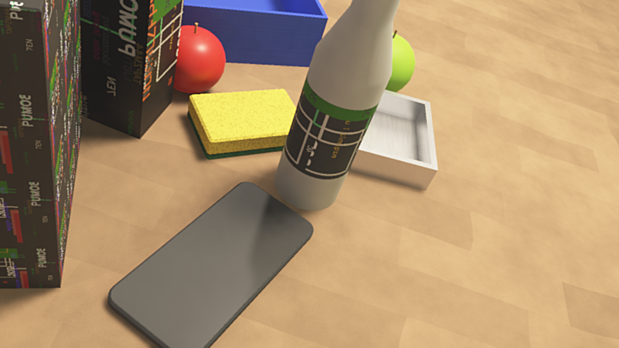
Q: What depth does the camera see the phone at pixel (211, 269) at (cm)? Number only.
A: 41.3
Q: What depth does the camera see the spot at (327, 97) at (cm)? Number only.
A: 41.1
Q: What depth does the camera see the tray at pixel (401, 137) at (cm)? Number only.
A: 59.6
